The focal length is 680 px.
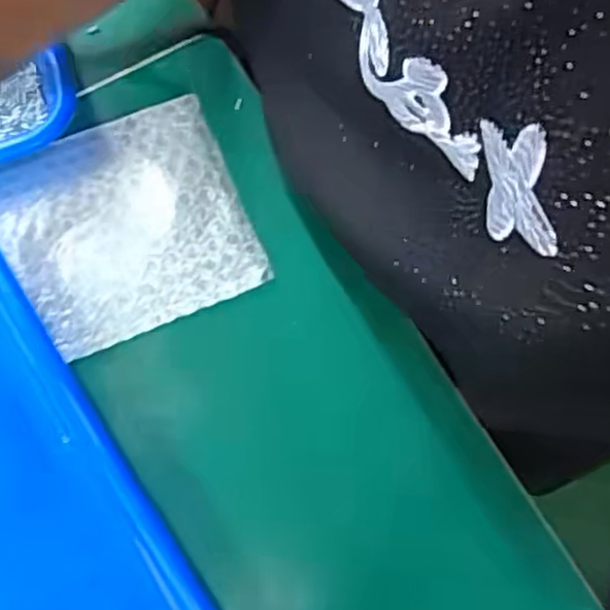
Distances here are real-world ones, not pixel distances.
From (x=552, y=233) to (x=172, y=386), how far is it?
8.47 inches

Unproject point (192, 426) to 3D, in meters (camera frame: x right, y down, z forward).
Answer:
(-0.057, 0.061, 0.333)

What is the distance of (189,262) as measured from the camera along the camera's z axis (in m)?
0.345

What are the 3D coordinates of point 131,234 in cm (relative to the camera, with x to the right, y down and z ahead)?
(-9.1, -3.7, 34.9)

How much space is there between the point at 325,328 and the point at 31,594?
18.7 cm

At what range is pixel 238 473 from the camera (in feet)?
1.073

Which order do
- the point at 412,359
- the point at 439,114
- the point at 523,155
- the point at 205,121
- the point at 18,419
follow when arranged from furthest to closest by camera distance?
the point at 205,121
the point at 412,359
the point at 18,419
the point at 439,114
the point at 523,155

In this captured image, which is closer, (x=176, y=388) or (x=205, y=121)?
(x=176, y=388)

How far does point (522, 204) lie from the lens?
0.177 metres

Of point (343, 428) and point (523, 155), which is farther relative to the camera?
point (343, 428)

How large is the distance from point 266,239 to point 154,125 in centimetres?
9.1

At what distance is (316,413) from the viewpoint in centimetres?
33.0

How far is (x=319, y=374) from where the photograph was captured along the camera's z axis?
336mm

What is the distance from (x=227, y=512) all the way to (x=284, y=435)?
47 mm

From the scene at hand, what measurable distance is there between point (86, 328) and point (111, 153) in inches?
3.95

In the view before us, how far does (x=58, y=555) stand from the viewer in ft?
0.956

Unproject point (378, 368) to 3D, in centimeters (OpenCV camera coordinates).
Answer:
(3.3, 3.1, 33.3)

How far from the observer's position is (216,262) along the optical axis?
34.7cm

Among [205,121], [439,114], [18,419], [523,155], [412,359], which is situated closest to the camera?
[523,155]

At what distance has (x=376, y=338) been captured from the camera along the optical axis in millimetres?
340

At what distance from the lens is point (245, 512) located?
1.052 feet

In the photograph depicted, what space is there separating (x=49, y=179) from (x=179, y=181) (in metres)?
0.071

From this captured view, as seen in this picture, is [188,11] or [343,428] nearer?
[343,428]
